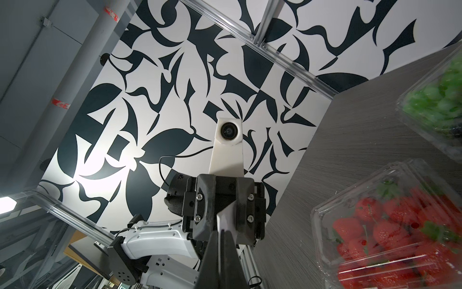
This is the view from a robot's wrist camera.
Q: How far does the TCP still need to travel forward to reach the level of the strawberry box at (387, 228)?
A: 10.2 cm
Q: My fingers vs the strawberry box at (387, 228): how far apart, left to right?
A: right 24.3 cm
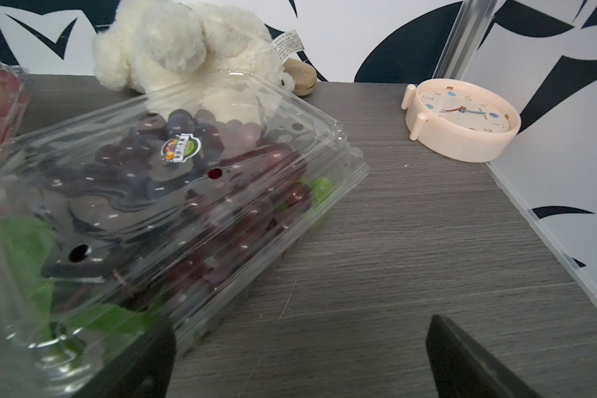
Q: How far does the TCP still need to travel forward to reach the level of the small sticker at (178, 149)?
A: 8.9 cm
Q: My fingers vs the small sticker at (178, 149): how far apart, left to right?
A: left 8.0 cm
